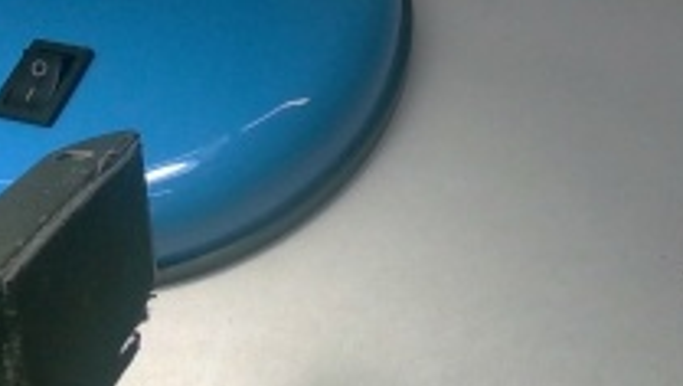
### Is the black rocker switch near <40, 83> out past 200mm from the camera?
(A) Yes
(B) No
B

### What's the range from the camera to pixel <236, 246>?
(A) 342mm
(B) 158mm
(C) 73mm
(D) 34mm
B

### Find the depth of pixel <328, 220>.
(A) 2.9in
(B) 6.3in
B

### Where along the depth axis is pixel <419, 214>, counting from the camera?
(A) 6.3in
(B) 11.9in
A

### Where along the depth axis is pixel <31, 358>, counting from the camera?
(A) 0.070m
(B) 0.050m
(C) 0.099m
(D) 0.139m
A

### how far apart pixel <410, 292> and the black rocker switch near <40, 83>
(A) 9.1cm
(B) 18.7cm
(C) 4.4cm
A

